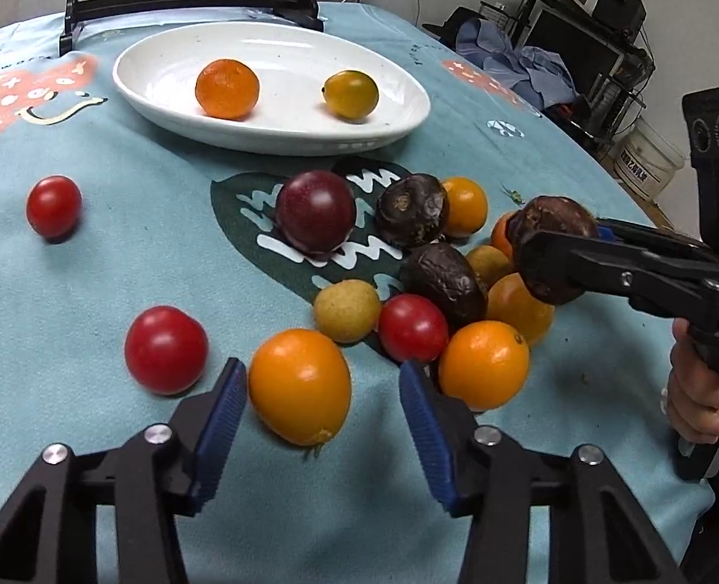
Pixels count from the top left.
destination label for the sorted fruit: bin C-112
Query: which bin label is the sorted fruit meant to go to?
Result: the sorted fruit should go to bin C-112.
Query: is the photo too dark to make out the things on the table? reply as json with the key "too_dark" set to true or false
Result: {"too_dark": false}
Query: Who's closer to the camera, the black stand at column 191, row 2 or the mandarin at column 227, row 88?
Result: mandarin
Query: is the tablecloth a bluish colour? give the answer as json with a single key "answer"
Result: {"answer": "yes"}
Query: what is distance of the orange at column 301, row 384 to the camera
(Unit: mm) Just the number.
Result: 107
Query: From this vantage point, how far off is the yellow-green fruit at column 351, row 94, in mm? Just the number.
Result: 236
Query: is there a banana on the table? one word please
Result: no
